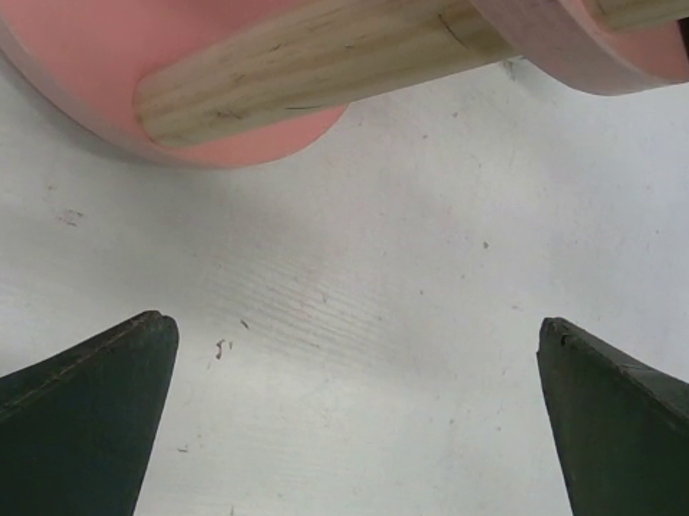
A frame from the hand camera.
(1) Depth estimate for the spot at [557, 464], please. Tell me briefly.
Solution: Its depth is about 18.0 inches.
(2) I'd like the distance from the camera to the spot at [297, 383]. Tell me briefly.
Solution: It's 11.9 inches away.
(3) From this vantage point, how far off is the spot at [66, 85]? Tell me briefly.
Solution: Around 8.1 inches.
(4) At what distance from the camera does the spot at [338, 348] appear? Tell me briefly.
Solution: I'd estimate 12.6 inches.
(5) So which is further, the spot at [543, 301] or the spot at [216, 431]? Tell me briefly.
Solution: The spot at [543, 301] is farther.
(6) Guess how far the spot at [356, 49] is from the lens. Tell me briefly.
Solution: I'd estimate 5.4 inches.
